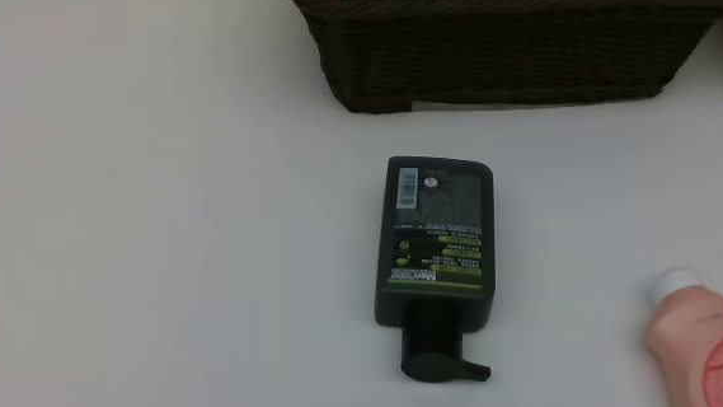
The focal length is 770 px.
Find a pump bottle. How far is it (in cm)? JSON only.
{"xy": [436, 247], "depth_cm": 41.9}
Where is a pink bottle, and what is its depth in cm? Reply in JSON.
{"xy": [716, 370], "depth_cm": 38.8}
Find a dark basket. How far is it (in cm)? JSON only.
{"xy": [519, 57], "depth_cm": 49.4}
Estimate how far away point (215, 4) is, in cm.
58.1
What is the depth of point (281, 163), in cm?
49.6
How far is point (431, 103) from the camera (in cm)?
53.4
